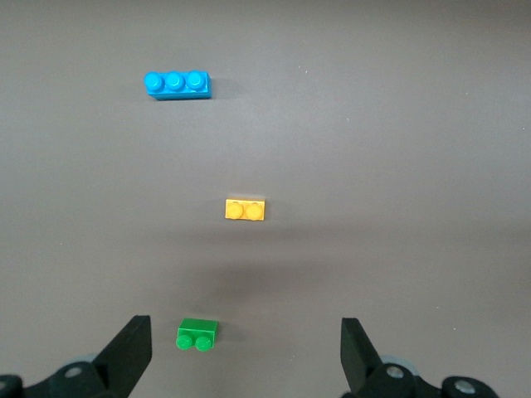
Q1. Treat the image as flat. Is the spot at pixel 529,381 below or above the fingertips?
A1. below

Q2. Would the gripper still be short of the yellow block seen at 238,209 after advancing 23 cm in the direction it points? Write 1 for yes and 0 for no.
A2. 1

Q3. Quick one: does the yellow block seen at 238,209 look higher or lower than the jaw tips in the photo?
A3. higher

